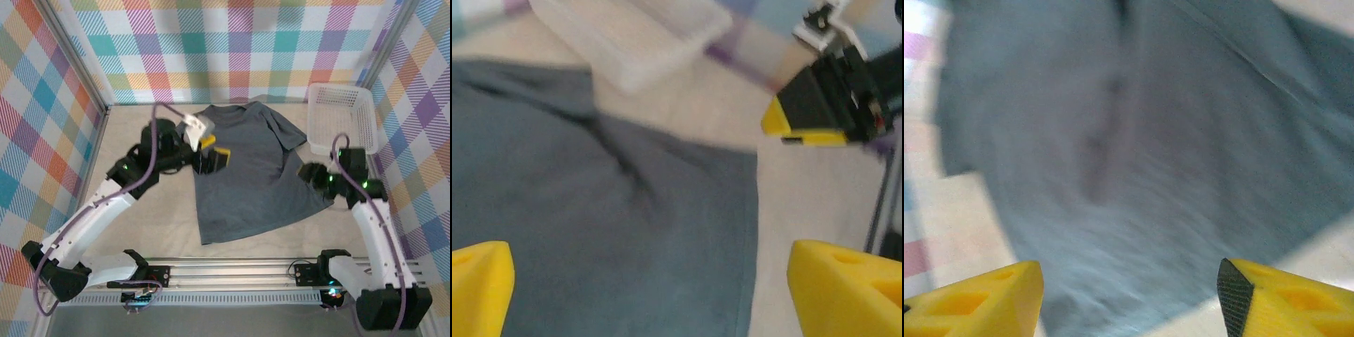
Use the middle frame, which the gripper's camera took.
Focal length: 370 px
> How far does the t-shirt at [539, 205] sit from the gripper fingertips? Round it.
0.40 m
